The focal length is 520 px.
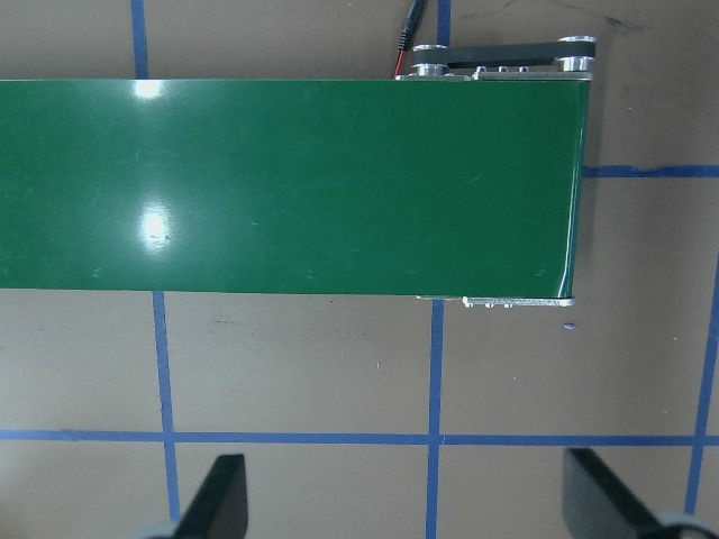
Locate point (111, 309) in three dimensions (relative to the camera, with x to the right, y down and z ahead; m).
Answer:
(-0.225, 0.036, 0.463)

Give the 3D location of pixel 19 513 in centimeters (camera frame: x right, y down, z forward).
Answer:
(-34.0, 24.2, 50.9)

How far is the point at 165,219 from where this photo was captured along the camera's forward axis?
37.5cm

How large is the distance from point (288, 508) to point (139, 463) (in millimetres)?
148

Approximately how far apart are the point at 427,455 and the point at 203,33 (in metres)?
0.413

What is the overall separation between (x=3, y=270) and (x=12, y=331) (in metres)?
0.113

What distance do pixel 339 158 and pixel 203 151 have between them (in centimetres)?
9.6

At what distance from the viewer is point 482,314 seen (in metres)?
0.455

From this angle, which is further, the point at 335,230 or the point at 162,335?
the point at 162,335

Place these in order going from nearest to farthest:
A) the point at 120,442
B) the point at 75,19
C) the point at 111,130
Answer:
the point at 111,130 → the point at 75,19 → the point at 120,442

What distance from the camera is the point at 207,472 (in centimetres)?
49.4

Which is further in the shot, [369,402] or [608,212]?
[369,402]

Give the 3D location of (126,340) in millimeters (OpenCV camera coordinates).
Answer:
(-214, 65, 468)

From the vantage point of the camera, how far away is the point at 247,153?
0.365 metres

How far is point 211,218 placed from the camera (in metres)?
0.374

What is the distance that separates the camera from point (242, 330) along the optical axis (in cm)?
46.3

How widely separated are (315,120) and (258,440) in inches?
11.78

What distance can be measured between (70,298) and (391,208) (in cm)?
30.4

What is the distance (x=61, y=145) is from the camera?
36.8 cm

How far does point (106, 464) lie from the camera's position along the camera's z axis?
49.5cm

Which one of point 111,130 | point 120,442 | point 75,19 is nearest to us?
point 111,130

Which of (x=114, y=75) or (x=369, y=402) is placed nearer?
(x=114, y=75)

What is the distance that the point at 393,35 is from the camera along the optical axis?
0.408 m
